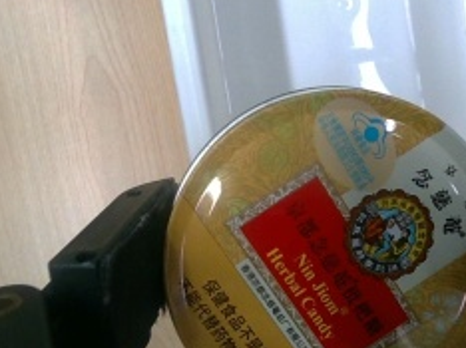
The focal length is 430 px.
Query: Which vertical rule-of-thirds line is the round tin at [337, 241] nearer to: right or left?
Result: right
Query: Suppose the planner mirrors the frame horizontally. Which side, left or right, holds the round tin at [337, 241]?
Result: left
